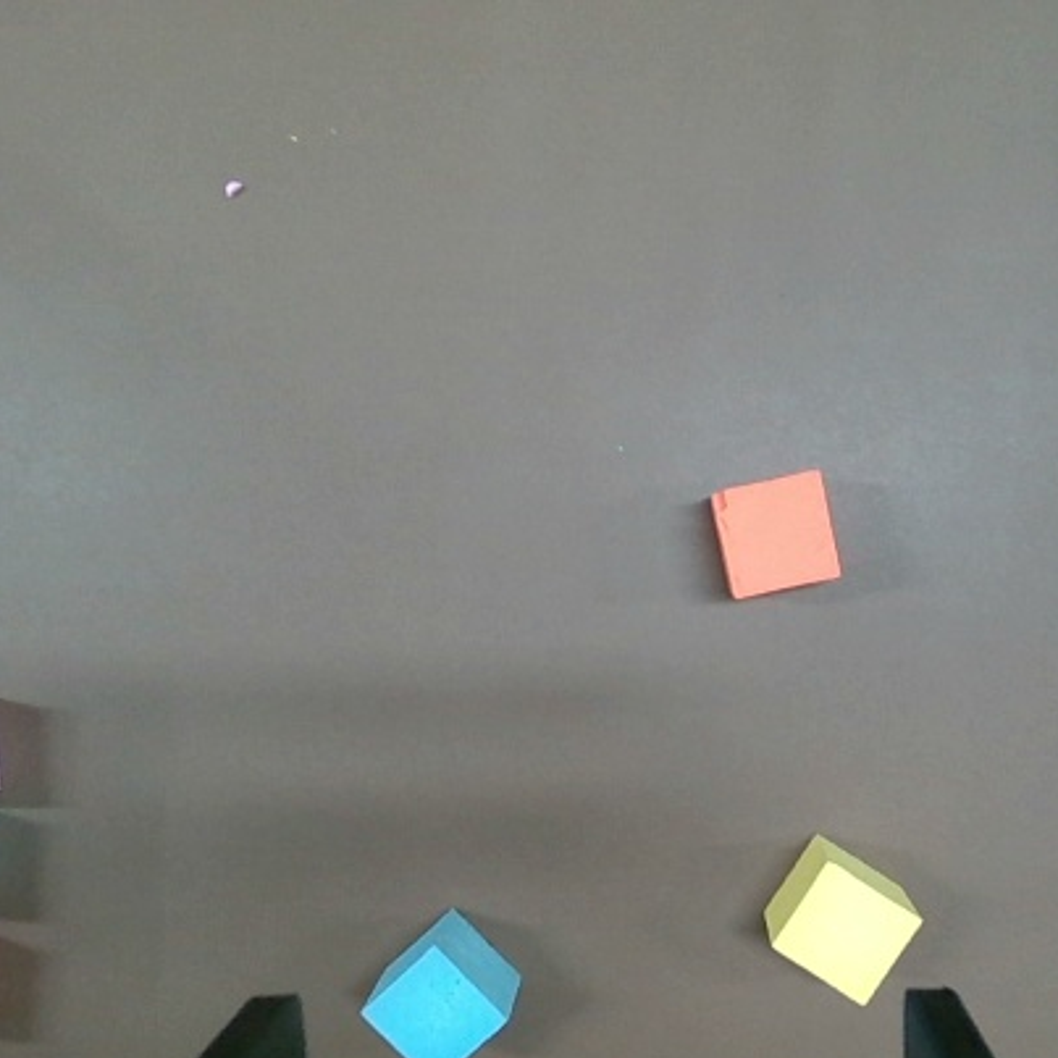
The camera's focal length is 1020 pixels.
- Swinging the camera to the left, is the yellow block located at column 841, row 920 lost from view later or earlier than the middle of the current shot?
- Earlier.
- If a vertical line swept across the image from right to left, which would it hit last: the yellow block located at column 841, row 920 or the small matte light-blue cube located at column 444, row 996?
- The small matte light-blue cube.
